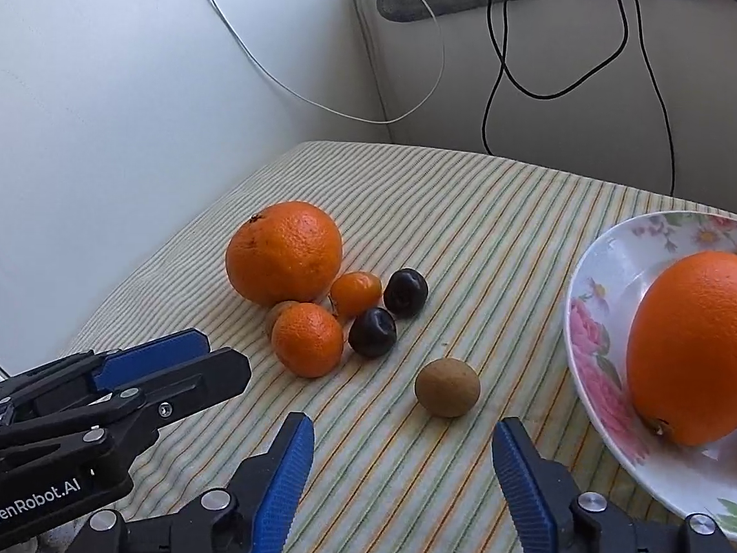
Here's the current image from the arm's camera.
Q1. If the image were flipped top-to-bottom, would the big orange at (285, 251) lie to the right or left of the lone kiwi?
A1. Left.

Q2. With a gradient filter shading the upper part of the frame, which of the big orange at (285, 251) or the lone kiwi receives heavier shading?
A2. The big orange.

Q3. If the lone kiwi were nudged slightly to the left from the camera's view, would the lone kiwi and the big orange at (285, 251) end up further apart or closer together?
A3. Closer together.

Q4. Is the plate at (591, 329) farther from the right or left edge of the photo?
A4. Left.

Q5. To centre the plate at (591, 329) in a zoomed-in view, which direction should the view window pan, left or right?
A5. Right.

